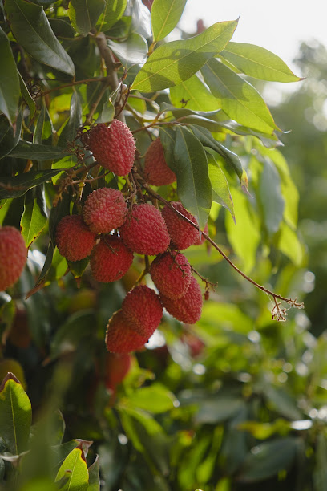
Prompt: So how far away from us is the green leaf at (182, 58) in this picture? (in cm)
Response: 47.1 centimetres.

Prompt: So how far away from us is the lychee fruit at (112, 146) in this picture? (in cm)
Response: 44.8 centimetres.

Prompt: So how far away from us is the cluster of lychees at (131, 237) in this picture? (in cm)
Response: 46.3 centimetres.

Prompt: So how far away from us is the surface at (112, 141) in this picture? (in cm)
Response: 44.9 centimetres.

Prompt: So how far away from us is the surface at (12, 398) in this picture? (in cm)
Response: 45.9 centimetres.

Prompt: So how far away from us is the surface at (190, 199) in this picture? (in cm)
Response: 46.8 centimetres.

